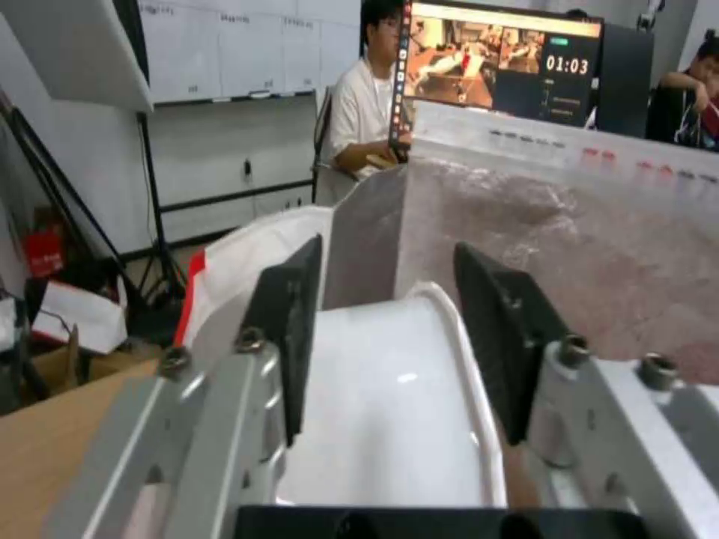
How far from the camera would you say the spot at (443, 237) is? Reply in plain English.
The spot at (443, 237) sits about 13.0in away.
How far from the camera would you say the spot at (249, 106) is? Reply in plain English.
The spot at (249, 106) sits about 110.7in away.
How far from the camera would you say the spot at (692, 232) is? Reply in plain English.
The spot at (692, 232) sits about 9.2in away.
